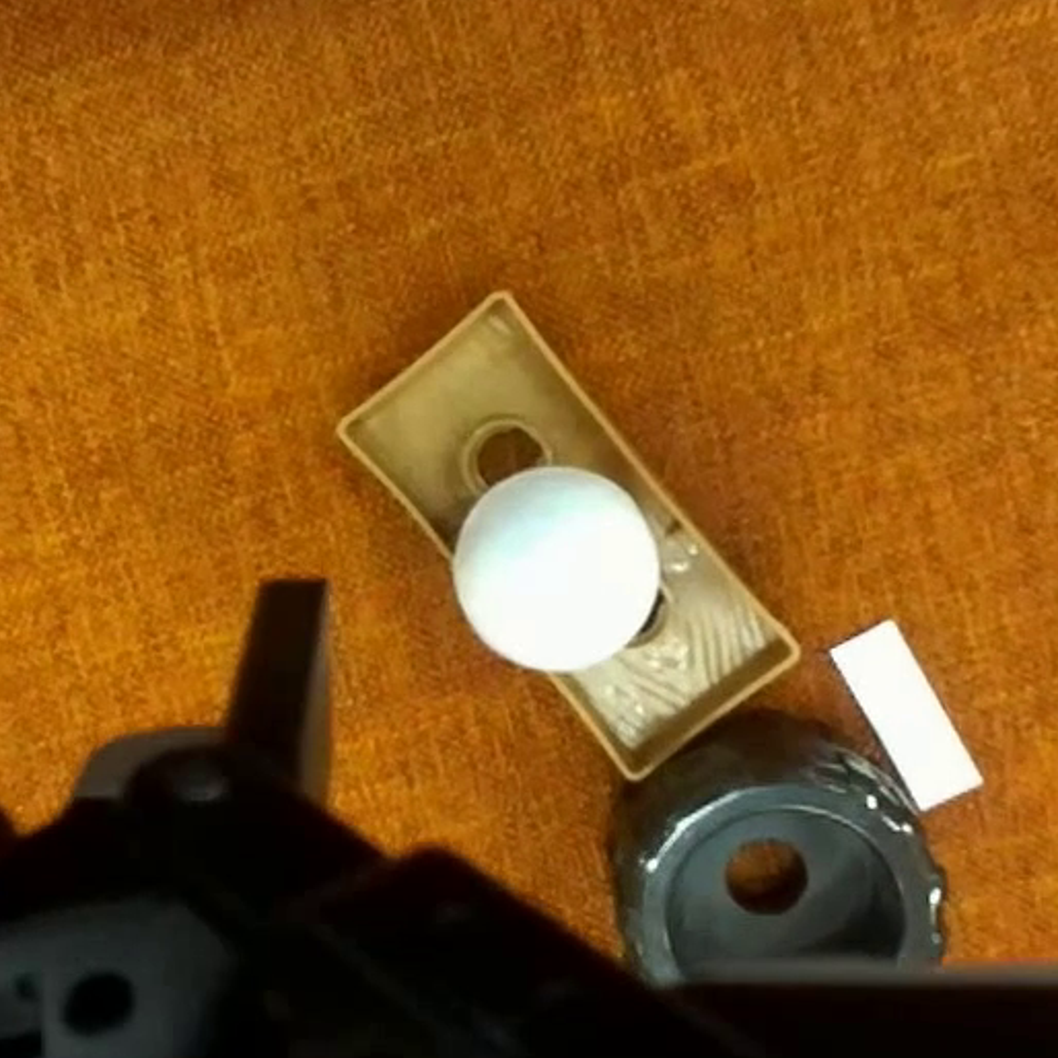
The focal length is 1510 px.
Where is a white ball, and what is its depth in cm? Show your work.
Pixel: (556, 569)
Opposite edges: (507, 477), (604, 659)
Size in pixels = √((604 - 507)² + (659 - 477)²) = 206 px
Actual size ≈ 3.6 cm
Distance from the camera = focal length × actual size / size in pixels = 1510 × 3.6 / 206 = 26.4 cm
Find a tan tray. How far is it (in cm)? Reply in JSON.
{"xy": [453, 396], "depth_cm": 28.9}
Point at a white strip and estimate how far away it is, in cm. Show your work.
Pixel: (908, 715)
Opposite edges: (859, 632), (952, 799)
Size in pixels = √((952 - 859)² + (799 - 632)²) = 191 px
Actual size ≈ 3.9 cm
Distance from the camera = focal length × actual size / size in pixels = 1510 × 3.9 / 191 = 30.8 cm
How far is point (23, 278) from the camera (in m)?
0.290
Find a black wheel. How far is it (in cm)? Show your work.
Pixel: (830, 902)
Opposite edges: (610, 853), (920, 832)
Size in pixels = √((920 - 610)² + (853 - 832)²) = 311 px
Actual size ≈ 5.6 cm
Distance from the camera = focal length × actual size / size in pixels = 1510 × 5.6 / 311 = 27.2 cm
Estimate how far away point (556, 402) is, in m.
0.288
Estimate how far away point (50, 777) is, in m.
0.302
